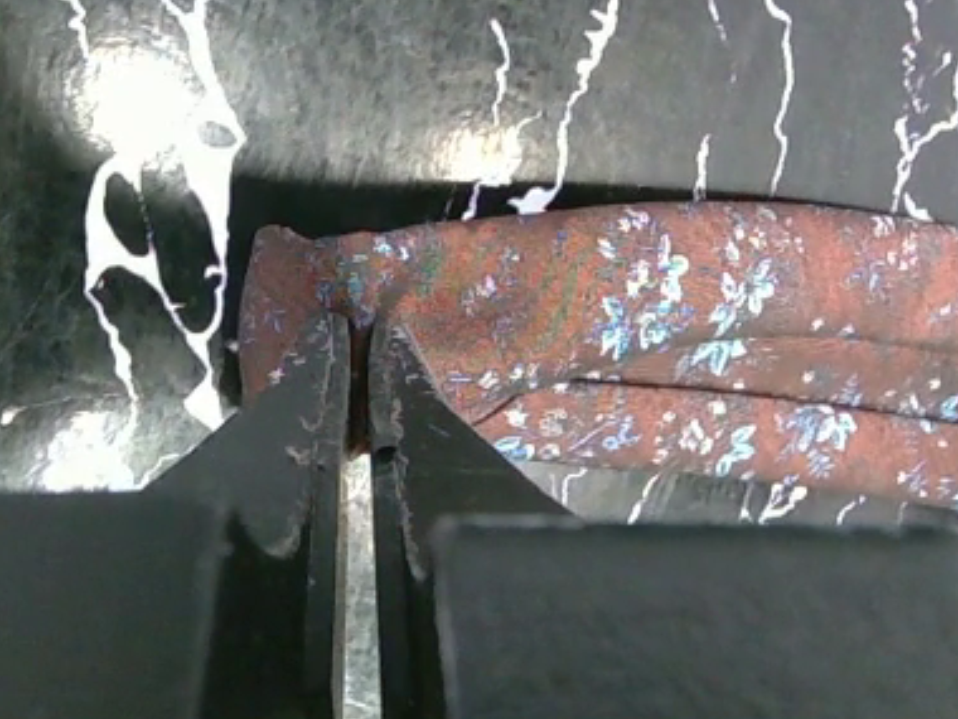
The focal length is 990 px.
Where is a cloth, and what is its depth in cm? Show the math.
Location: (825, 349)
Edges: (705, 472), (743, 202)
Apparent span = sqrt((743 - 705)^2 + (472 - 202)^2) = 273 px
Physical span: about 6.1 cm
Depth = focal length * physical span / apparent span = 990 * 6.1 / 273 = 22.1 cm
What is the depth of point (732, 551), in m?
0.03
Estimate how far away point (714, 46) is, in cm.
20.5
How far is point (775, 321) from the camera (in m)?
0.20
